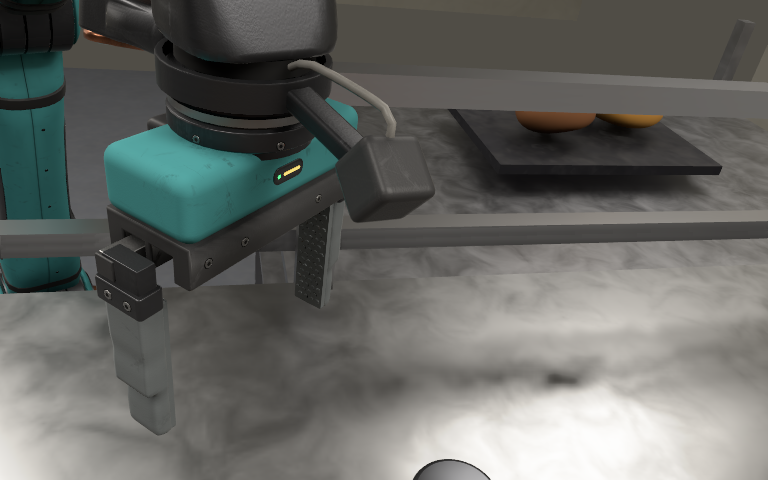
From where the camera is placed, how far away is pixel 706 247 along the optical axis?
1002 mm

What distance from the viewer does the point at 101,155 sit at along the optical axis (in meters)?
2.858

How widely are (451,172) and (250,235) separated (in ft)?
2.872

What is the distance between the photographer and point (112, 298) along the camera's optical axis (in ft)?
0.816

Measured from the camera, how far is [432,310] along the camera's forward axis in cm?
67.9

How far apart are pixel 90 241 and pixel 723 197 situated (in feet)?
3.465

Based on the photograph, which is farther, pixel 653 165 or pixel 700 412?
pixel 653 165

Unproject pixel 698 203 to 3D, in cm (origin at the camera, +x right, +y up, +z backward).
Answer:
(55.9, 6.5, -113.2)

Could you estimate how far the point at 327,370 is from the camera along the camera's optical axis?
0.587 meters

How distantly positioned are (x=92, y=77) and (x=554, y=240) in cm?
346.9

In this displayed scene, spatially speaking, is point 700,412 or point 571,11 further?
point 571,11

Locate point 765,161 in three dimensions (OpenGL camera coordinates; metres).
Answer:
(0.804, 0.165, -1.342)

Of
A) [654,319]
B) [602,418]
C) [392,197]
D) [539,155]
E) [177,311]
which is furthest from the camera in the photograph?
[539,155]

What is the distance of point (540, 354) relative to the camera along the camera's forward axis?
0.641 meters

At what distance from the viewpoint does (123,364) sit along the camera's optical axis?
0.885 ft

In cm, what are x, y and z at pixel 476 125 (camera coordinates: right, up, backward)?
(17.2, 21.3, -118.3)

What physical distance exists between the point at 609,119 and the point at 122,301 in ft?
3.603

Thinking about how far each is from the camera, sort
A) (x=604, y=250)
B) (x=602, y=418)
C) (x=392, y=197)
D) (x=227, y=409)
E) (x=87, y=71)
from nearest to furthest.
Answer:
(x=392, y=197)
(x=227, y=409)
(x=602, y=418)
(x=604, y=250)
(x=87, y=71)

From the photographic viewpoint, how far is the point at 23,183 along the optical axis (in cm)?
78.8

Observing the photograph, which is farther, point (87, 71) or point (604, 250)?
point (87, 71)

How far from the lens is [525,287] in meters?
0.736

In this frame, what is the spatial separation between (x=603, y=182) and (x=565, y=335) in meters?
0.567

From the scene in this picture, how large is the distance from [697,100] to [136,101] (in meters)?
3.257
